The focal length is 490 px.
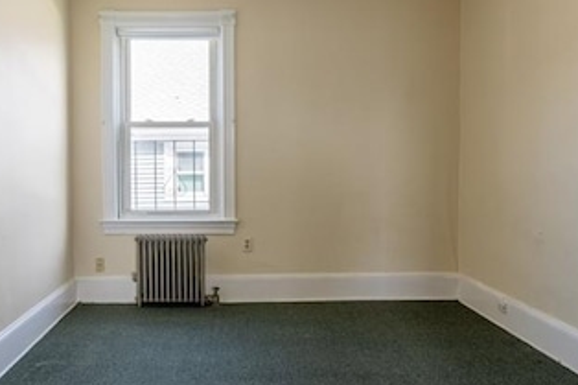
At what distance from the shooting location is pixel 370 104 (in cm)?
390

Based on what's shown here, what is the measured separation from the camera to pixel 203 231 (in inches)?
149

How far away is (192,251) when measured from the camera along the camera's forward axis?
11.9ft

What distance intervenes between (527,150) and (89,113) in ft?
9.92

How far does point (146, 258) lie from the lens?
11.8 feet

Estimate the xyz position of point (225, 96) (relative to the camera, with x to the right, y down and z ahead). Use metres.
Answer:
(-0.52, -0.75, 3.72)

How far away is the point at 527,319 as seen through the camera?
3.20m

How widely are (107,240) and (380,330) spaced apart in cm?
208

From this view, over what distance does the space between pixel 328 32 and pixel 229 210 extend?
1588 millimetres

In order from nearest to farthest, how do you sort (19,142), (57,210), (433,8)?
1. (19,142)
2. (57,210)
3. (433,8)

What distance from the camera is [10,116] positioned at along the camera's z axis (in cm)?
249

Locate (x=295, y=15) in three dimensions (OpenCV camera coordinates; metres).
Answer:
(0.02, -1.38, 3.76)

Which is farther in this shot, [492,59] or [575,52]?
[492,59]

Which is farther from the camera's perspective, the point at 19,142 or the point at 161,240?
the point at 161,240

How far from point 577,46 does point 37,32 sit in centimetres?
308

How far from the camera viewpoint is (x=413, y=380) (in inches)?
102

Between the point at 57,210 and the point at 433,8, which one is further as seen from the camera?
the point at 433,8

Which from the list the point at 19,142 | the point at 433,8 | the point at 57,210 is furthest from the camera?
the point at 433,8

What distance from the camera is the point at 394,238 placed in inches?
157

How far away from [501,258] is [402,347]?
1.01 metres

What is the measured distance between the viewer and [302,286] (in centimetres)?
389

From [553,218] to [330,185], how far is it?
1.48 meters

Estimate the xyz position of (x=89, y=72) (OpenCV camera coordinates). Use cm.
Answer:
(-156, -93, 354)
